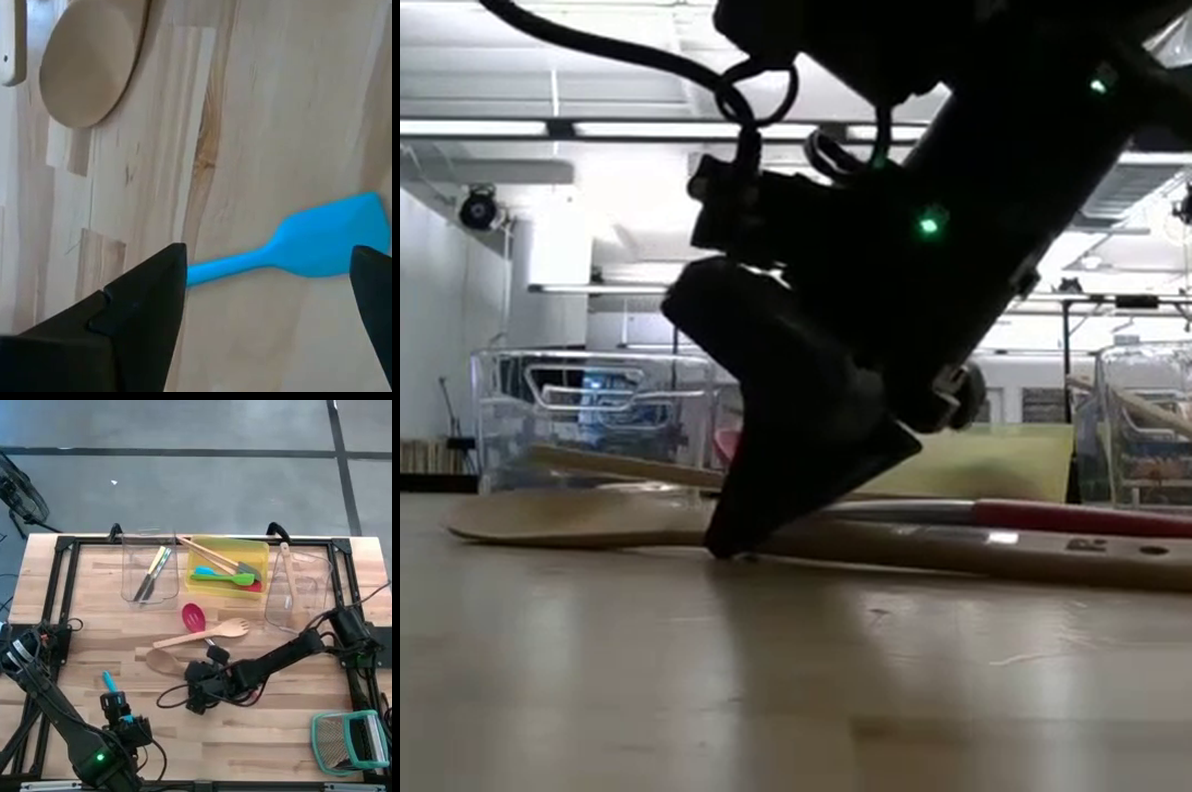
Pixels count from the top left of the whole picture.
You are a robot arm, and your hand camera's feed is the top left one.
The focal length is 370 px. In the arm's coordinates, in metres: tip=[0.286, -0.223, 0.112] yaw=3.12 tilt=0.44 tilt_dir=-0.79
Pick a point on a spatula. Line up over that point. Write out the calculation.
Spatula: pixel (332, 237)
Where the gripper would land: (310, 226)
Gap right in the picture ≈ 0.012 m
Gap up in the picture ≈ -0.006 m
Picture right, in the arm's axes = (cos(yaw), sin(yaw)) = (cos(3.12), sin(3.12)) = (-1.000, 0.022)
Picture up, in the arm's axes = (-sin(yaw), cos(yaw)) = (-0.022, -1.000)
Move = gap right × picture right + gap up × picture up = 0.012 × (-1.000, 0.022) + (-0.006) × (-0.022, -1.000) = (-0.012, 0.006) m
Target = tip + move = (0.286, -0.223) + (-0.012, 0.006) = (0.274, -0.217) m
Length of the move = √((-0.012)² + 0.006²) = 0.013 m
Lined up to begin with (within 0.02 m)? 0.013 < 0.02, so yes
